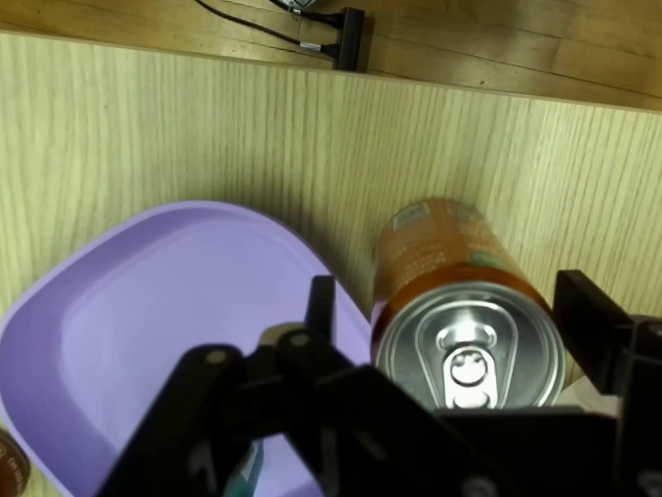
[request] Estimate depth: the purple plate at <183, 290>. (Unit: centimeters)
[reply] 25.9
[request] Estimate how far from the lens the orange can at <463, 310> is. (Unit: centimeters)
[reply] 14.3
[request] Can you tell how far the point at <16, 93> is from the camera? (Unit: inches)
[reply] 9.4
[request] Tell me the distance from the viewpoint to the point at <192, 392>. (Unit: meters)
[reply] 0.099
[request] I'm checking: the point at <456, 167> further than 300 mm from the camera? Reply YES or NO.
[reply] NO
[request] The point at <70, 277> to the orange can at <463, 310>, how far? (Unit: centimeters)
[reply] 19.0
